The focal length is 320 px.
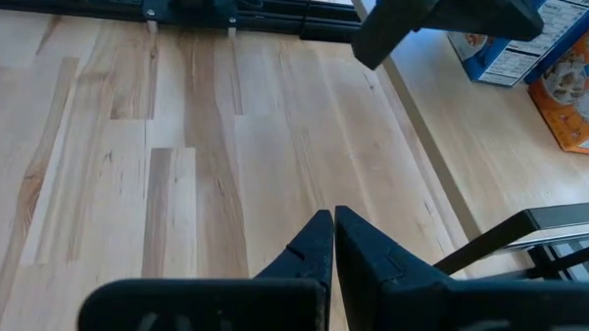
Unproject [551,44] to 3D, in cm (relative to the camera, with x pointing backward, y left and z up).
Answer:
(-23.5, -19.8, 9.3)

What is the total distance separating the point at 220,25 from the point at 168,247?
0.320 meters

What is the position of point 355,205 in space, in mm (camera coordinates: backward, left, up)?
(-348, -67, -44)

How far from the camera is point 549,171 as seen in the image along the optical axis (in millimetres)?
220

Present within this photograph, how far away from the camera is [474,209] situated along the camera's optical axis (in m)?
0.186

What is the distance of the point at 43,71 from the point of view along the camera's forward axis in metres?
0.366

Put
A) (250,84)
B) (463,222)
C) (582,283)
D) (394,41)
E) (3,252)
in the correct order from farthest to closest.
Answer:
1. (250,84)
2. (3,252)
3. (463,222)
4. (394,41)
5. (582,283)

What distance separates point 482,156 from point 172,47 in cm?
39.7

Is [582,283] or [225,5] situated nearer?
[582,283]

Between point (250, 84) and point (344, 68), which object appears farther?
point (344, 68)

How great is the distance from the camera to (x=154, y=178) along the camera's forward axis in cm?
31.9

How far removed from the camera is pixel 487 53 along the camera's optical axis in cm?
24.9

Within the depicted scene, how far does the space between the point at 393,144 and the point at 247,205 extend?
210 mm

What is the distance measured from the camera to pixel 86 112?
34.7 cm

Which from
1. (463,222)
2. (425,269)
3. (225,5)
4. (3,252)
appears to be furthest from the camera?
(225,5)

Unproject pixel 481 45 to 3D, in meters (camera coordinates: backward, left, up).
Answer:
(-0.255, -0.155, 0.100)

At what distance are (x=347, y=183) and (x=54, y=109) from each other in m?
0.325

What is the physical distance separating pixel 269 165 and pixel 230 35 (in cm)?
23.2

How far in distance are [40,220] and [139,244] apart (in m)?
0.084

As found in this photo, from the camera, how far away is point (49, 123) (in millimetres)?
330

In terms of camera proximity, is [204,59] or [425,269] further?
[204,59]

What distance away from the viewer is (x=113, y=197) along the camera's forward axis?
0.300 m

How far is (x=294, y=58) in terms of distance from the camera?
473 mm
